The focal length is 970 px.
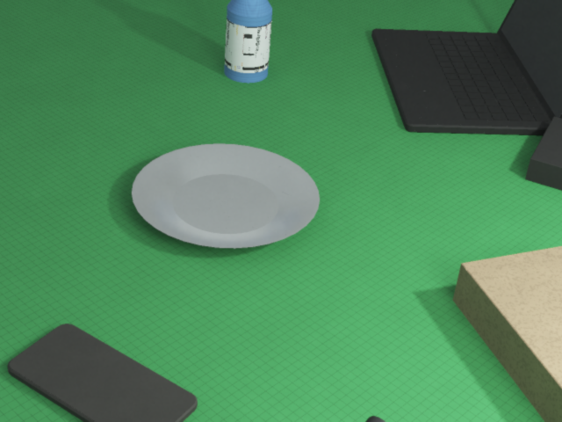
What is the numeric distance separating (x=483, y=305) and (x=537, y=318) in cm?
5.4

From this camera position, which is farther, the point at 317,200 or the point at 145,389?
the point at 317,200

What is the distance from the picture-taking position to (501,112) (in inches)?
50.69

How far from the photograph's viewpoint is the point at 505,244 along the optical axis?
3.480ft

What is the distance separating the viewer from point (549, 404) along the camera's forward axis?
2.737 feet

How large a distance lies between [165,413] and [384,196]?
1.393 feet

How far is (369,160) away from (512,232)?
0.664ft

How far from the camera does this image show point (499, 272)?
3.076ft

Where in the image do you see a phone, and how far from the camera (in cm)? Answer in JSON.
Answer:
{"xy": [98, 380], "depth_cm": 83.4}

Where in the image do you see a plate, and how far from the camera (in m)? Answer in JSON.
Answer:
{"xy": [226, 195], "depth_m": 1.093}

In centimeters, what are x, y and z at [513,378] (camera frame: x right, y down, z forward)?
(21.2, 15.2, 88.4)

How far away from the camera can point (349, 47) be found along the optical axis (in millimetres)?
1454

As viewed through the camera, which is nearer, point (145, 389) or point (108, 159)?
point (145, 389)

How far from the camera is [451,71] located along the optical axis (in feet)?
4.53

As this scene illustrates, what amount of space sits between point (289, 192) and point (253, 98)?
24.5cm

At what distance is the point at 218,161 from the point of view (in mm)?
1139

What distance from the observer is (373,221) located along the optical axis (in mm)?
1078

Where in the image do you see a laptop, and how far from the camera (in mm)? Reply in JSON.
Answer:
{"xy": [501, 68], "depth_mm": 1401}

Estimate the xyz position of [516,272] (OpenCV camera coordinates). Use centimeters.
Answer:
(22.9, 5.9, 94.1)
